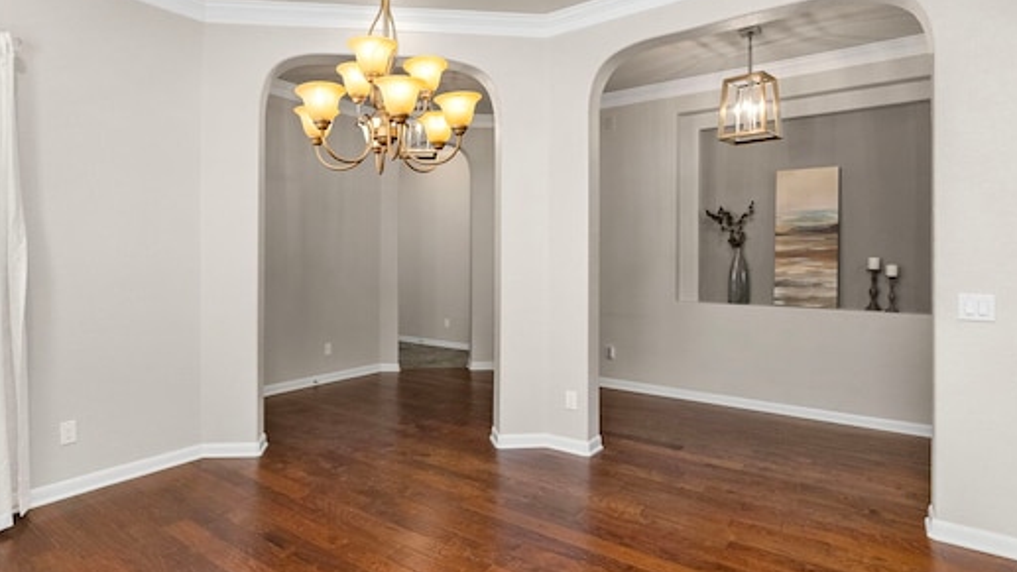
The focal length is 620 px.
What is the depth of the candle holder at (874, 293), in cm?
500.8
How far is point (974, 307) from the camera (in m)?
2.693
